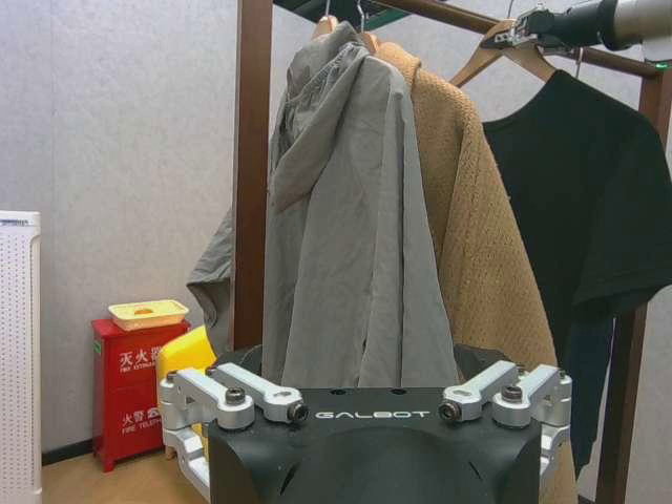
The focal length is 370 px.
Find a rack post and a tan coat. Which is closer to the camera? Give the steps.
Rack post: at (250, 60), depth ≈ 50.2 cm
Tan coat: at (458, 151), depth ≈ 40.4 cm
Compare the depths: 40.4 < 50.2
Closer to the camera: tan coat
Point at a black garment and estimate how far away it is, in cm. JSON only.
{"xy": [580, 158], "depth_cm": 45.4}
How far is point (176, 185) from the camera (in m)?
1.639
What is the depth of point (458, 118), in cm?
40.1
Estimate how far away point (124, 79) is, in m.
1.474
